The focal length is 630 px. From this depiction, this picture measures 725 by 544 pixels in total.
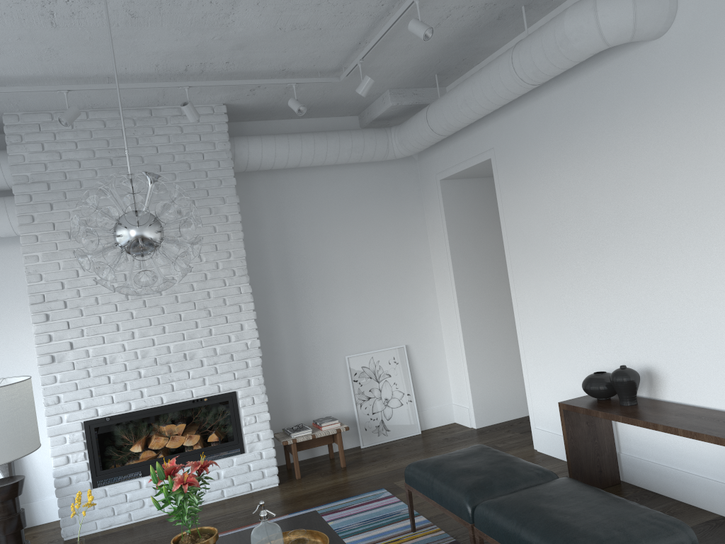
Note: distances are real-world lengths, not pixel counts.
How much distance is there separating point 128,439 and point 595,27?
4297 millimetres

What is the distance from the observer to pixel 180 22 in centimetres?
362

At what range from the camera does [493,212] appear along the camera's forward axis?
6.30m

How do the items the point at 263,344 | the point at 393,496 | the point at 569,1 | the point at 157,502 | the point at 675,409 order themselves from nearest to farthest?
the point at 157,502
the point at 675,409
the point at 569,1
the point at 393,496
the point at 263,344

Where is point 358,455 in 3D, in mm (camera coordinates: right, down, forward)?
(-36, 1687, 5766)

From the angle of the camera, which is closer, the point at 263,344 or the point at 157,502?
the point at 157,502

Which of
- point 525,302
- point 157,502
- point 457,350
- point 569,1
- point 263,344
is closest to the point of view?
point 157,502

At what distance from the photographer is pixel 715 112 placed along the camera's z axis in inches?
127

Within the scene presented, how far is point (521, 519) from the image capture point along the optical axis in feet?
9.11

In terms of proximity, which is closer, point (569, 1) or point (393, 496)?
point (569, 1)

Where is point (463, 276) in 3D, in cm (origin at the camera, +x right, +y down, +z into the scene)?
(99, 5, 614)

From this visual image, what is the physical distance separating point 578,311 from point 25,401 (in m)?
3.66

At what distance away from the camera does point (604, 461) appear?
417 centimetres

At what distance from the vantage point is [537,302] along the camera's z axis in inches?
193

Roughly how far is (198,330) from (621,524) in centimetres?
351

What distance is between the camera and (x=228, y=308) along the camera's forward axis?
16.9 feet

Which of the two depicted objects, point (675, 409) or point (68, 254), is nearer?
point (675, 409)

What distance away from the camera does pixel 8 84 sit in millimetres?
4173

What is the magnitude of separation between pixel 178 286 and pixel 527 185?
2.85 m

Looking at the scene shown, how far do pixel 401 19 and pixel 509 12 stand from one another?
0.76m

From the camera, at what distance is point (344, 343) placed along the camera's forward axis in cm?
611

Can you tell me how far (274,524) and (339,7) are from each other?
2.87m

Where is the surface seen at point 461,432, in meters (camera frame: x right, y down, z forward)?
(0.96, 1.54, 6.04)
